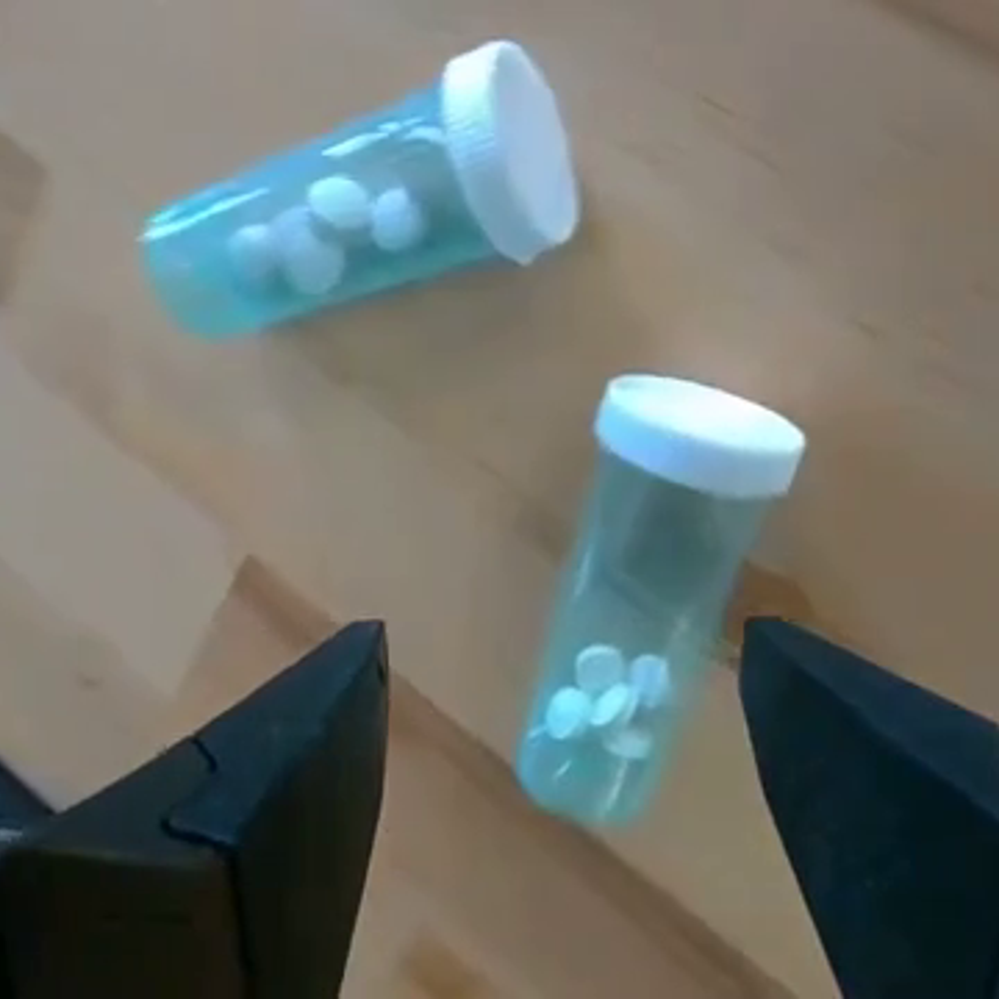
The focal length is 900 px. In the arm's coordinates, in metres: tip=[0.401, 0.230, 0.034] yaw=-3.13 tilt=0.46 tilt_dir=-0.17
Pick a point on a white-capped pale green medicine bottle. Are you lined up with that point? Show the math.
White-capped pale green medicine bottle: pixel (703, 453)
Spot straight below the gripper: (635, 596)
Gap right in the image ~ 0.009 m
Gap up in the image ~ 0.023 m
Image right, in the arm's axes = (cos(yaw), sin(yaw)) = (cos(-3.13), sin(-3.13)) = (-1.000, -0.012)
Image up, in the arm's axes = (-sin(yaw), cos(yaw)) = (0.012, -1.000)
Move = gap right * image right + gap up * image up = 0.009 * (-1.000, -0.012) + 0.023 * (0.012, -1.000) = (-0.009, -0.023) m
Goal = tip + move = (0.401, 0.230) + (-0.009, -0.023) = (0.392, 0.207) m
Length of the move = sqrt((-0.009)**2 + (-0.023)**2) = 0.025 m
Lined up (within 0.02 m)? 0.025 >= 0.02, so no
